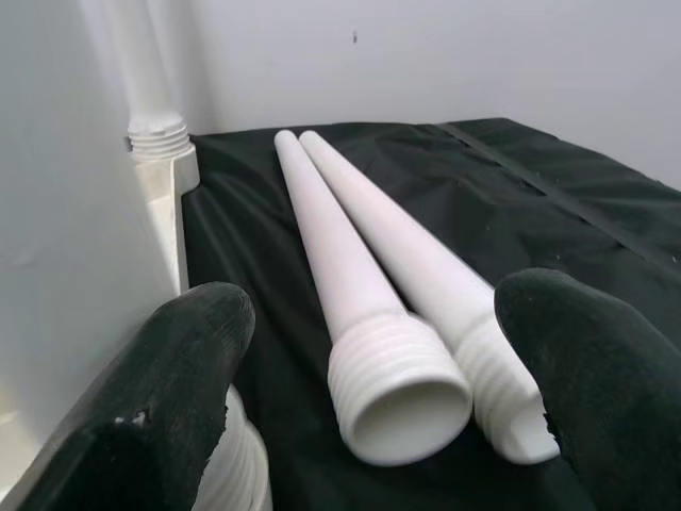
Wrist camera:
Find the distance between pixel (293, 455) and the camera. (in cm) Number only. 13
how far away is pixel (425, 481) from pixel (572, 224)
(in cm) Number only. 20
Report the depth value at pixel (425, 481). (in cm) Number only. 12
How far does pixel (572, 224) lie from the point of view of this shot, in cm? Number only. 26
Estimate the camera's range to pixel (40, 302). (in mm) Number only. 65
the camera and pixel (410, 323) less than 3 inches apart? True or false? false
